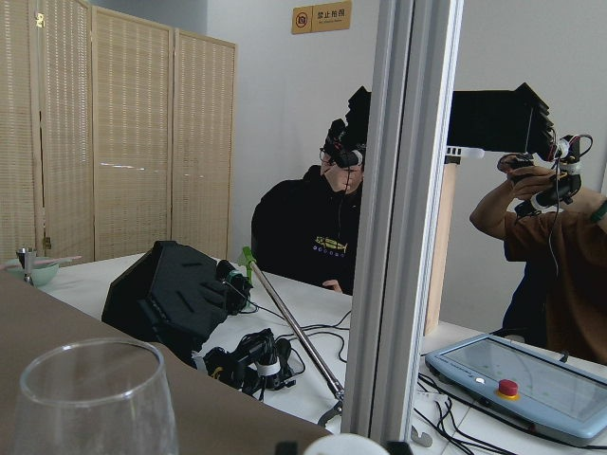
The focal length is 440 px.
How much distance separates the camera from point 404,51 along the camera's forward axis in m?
0.35

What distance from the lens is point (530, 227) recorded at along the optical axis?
4.416ft

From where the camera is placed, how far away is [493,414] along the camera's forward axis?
709 millimetres

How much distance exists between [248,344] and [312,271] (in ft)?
2.36

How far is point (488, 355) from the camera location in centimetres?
85.9

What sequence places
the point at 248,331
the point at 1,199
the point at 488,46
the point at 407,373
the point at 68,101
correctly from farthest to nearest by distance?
the point at 488,46
the point at 68,101
the point at 1,199
the point at 248,331
the point at 407,373

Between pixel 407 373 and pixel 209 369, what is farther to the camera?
pixel 209 369

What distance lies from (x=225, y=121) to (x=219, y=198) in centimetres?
43.4

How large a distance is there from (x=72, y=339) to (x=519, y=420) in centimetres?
70.7

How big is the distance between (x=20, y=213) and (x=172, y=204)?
0.81m

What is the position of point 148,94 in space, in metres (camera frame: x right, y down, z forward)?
(-0.758, -0.640, 2.129)

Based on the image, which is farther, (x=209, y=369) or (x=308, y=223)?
(x=308, y=223)

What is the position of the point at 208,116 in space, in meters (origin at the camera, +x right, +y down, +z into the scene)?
(-0.524, -0.599, 2.385)

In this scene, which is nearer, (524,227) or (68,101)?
(524,227)

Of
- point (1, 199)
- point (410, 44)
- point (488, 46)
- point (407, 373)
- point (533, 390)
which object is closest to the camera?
point (410, 44)

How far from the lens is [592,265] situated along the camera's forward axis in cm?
117.5

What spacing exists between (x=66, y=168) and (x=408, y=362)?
177.8 centimetres

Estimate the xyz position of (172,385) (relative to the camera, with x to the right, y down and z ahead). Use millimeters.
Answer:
(-168, 202, 555)

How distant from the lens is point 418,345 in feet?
1.30

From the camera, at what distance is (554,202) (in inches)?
40.03

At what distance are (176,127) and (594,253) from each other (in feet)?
6.22

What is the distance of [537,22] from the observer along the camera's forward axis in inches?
75.88

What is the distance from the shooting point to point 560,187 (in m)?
0.98
